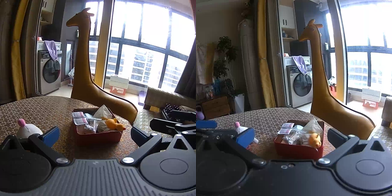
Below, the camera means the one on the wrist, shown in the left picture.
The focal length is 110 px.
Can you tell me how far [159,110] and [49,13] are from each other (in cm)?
265.5

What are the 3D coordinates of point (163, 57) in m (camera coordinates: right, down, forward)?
(1.481, -0.914, 2.132)

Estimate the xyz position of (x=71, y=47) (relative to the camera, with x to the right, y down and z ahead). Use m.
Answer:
(-0.643, -1.211, 2.473)

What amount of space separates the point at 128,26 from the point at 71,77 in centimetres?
184.5

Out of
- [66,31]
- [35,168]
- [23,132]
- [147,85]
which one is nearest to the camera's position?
[35,168]

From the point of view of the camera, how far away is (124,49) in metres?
2.399

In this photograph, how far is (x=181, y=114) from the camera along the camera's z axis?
19.0cm

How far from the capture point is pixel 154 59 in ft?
7.301

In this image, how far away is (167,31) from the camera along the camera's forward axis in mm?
1856

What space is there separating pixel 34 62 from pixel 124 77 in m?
1.789

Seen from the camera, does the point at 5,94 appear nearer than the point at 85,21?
No

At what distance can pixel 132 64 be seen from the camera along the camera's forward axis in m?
2.464

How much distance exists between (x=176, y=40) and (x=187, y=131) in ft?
9.123

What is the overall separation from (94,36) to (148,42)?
1.303 m

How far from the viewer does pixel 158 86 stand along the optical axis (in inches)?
94.40

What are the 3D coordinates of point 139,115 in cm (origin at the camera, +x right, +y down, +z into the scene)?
(30.3, 12.7, 79.1)

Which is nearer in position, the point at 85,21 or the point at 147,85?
the point at 85,21

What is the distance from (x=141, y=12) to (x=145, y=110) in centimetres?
240.6

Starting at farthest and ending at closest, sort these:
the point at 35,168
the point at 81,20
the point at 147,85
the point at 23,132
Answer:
the point at 147,85, the point at 81,20, the point at 23,132, the point at 35,168

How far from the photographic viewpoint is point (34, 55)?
4.556 feet

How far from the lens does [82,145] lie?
0.387 metres

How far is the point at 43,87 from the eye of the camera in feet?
6.027

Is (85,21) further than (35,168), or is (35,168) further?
(85,21)
